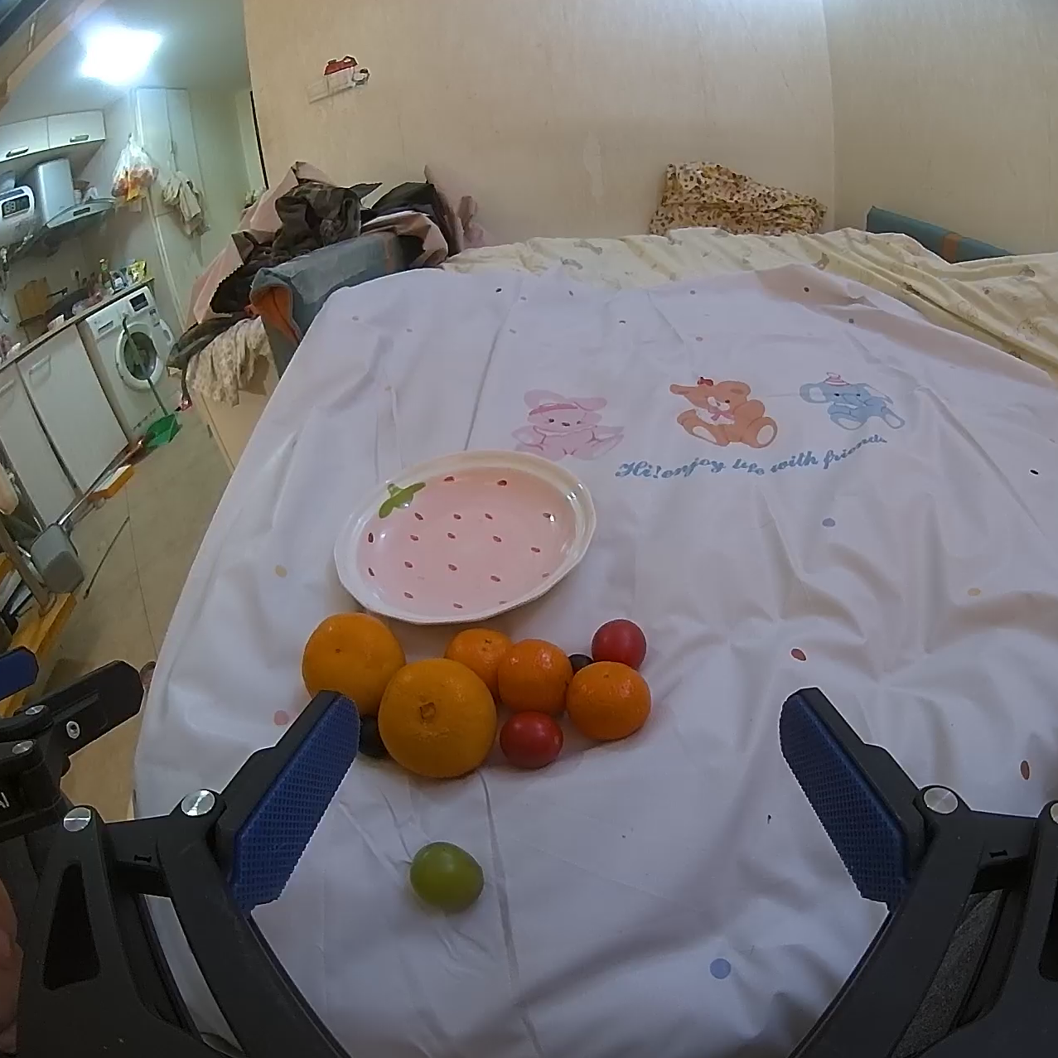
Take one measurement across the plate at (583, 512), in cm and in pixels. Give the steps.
Physical size: about 19.6 cm
Edge pixels: (344, 587), (585, 489)
Size in pixels = sqrt((585 - 344)^2 + (587 - 489)^2) = 260 px
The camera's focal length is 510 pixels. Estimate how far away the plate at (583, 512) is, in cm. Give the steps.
Depth = focal length * physical size / size in pixels = 510 * 19.6 / 260 = 38.4 cm
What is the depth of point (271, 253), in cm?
75.6
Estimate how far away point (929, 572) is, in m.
0.303
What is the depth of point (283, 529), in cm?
37.2
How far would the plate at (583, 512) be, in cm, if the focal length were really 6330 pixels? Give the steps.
Depth = focal length * physical size / size in pixels = 6330 * 19.6 / 260 = 477.2 cm
